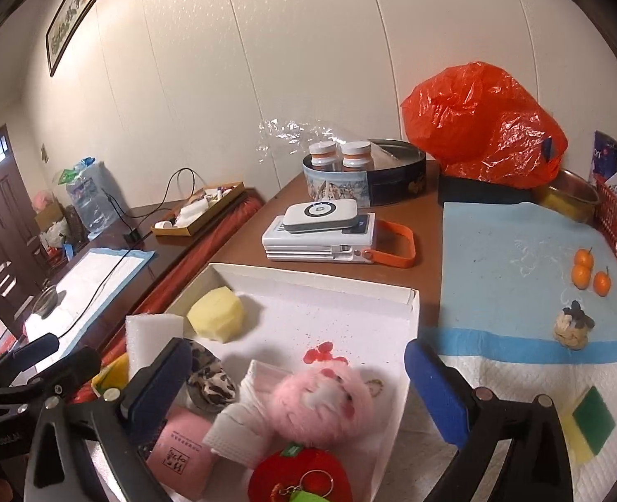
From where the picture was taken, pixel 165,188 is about 102 cm away.
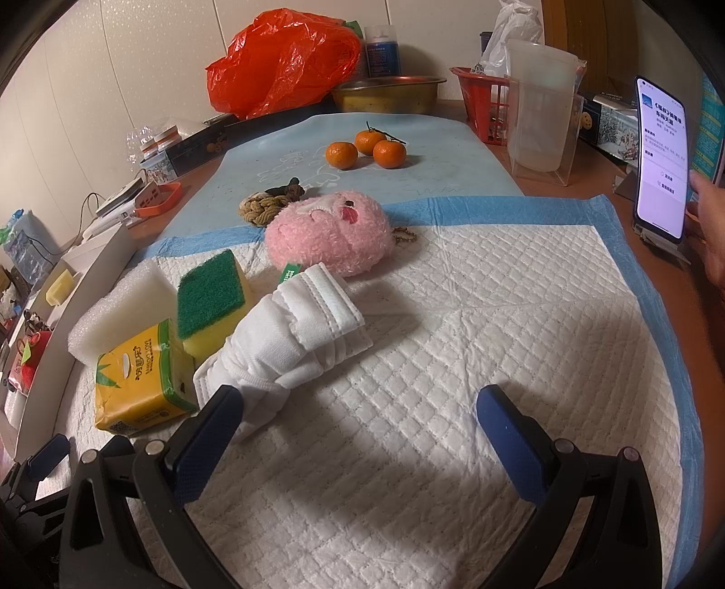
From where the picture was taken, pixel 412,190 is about 23 cm away.
